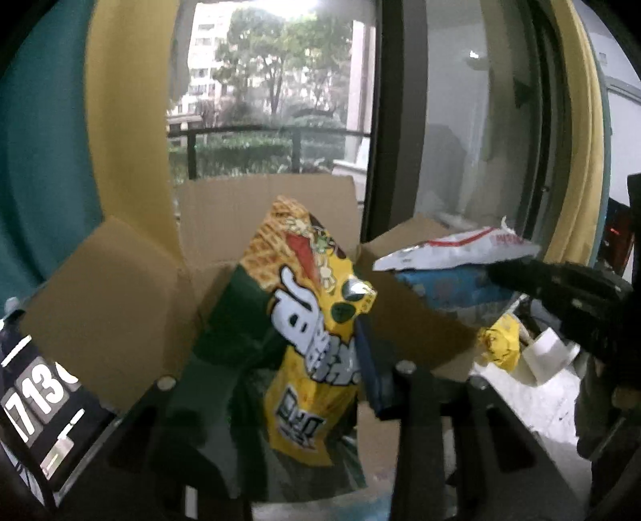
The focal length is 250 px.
what depth is the spot at pixel 232,215 at
In cm, please. Reply in plain English. About 29.9 cm.
what depth is the spot at pixel 383,183 at
In cm, please. Reply in plain English. About 37.9 cm.
what depth is the spot at pixel 136,156 at
In cm, please. Reply in plain English. About 17.6 cm.
what depth is the spot at pixel 164,293 at
In cm, please. Reply in plain English. About 21.8 cm.
what depth is the spot at pixel 156,130 at
In cm, please. Reply in plain English. About 17.2 cm.
